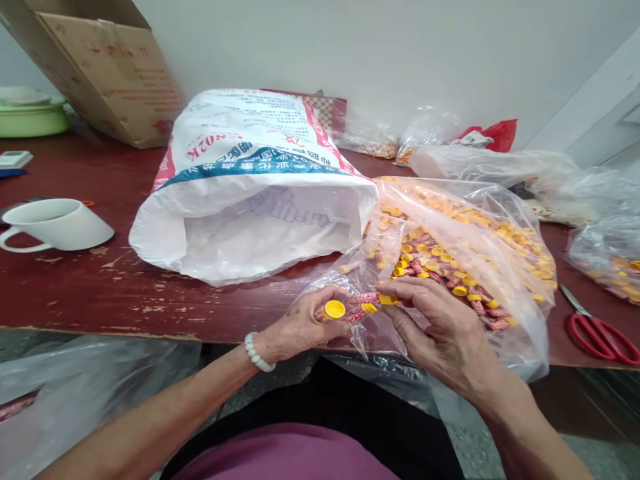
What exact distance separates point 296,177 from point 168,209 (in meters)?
0.234

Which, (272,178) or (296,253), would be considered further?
(296,253)

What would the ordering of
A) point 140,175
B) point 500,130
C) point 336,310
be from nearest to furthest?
point 336,310 → point 140,175 → point 500,130

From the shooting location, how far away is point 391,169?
3.226 ft

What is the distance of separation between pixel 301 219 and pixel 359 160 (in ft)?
2.374

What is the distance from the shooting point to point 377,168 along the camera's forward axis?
1019 millimetres

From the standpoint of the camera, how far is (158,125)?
32.64 inches

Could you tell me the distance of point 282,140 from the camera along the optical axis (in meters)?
0.493

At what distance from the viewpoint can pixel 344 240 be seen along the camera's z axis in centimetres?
50.4

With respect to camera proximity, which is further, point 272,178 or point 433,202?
point 433,202

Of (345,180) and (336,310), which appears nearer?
(336,310)

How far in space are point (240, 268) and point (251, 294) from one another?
2.65 inches

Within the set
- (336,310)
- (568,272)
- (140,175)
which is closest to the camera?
(336,310)

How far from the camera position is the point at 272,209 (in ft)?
1.851

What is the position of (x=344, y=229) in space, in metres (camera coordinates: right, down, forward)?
(0.064, -0.037, 0.537)

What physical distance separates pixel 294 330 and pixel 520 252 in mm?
526

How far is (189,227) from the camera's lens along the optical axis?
45.5 cm

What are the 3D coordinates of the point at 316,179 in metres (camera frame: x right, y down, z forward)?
(-0.005, -0.139, 0.364)

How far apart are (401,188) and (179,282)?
532 mm

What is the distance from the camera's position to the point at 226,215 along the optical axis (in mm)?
509

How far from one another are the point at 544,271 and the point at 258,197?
2.298 ft

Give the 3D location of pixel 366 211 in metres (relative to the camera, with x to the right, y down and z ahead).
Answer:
(0.101, -0.083, 0.442)

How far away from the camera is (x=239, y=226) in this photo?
526mm
